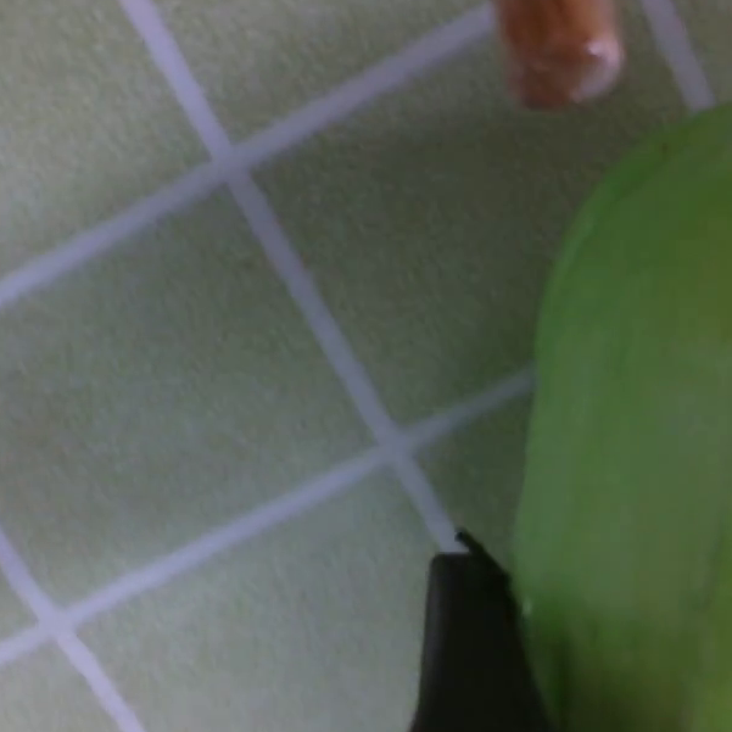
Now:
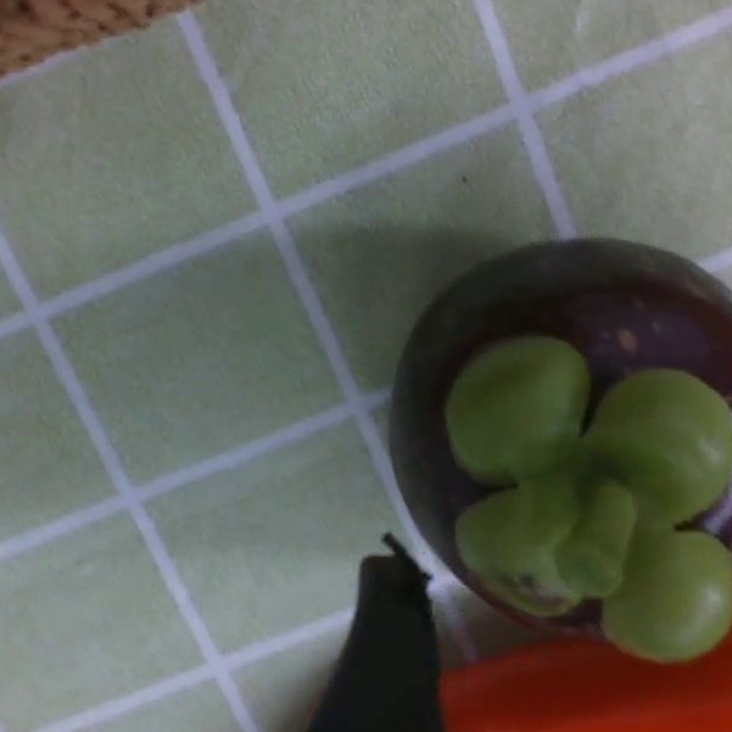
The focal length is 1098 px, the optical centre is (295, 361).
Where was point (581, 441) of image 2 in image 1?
out of view
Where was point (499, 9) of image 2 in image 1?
out of view
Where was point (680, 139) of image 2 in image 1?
out of view
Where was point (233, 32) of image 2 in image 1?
out of view
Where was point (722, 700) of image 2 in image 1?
out of view
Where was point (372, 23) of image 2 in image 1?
out of view
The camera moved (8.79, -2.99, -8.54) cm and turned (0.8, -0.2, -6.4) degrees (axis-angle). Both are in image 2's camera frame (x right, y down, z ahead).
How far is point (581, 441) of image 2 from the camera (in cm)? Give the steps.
In image 1: out of view, so can't triangulate
Depth ≈ 14.8 cm
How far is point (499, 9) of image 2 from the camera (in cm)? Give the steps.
In image 1: out of view, so can't triangulate
Depth ≈ 18.7 cm
